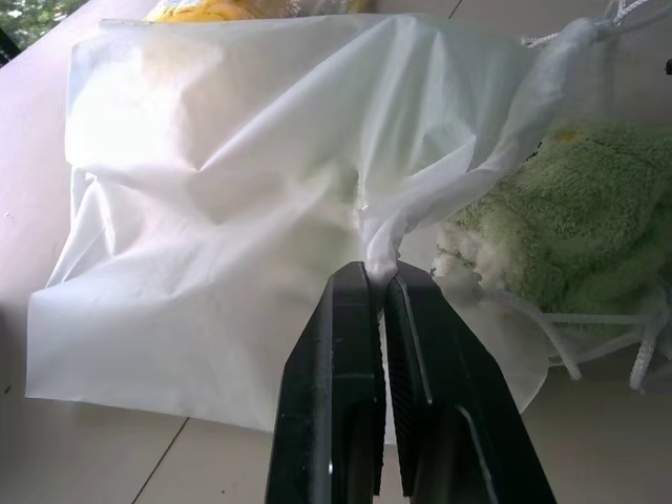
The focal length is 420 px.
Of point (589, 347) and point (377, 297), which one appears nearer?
point (377, 297)

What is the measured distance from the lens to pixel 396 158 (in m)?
0.131

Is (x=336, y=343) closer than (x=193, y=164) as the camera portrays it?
Yes

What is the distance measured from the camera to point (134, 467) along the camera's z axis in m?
0.159

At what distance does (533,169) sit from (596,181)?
21 millimetres

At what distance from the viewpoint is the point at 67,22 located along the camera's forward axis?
0.488 m

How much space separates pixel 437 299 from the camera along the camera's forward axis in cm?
7.5

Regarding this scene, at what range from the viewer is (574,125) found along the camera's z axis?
0.160 meters

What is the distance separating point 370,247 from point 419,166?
0.055m

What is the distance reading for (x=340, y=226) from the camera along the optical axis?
142 mm

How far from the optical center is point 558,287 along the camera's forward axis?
0.455 feet

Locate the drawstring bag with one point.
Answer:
[242, 200]

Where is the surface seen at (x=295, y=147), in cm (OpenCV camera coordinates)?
(-1.4, -3.6, 14.2)

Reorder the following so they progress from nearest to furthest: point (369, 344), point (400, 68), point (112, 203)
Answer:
1. point (369, 344)
2. point (400, 68)
3. point (112, 203)

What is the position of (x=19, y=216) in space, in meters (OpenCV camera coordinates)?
(-0.206, -0.023, 0.266)

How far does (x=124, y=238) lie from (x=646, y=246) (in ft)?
0.703

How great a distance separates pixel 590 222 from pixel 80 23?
57.7 centimetres

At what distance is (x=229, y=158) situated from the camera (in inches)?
5.88
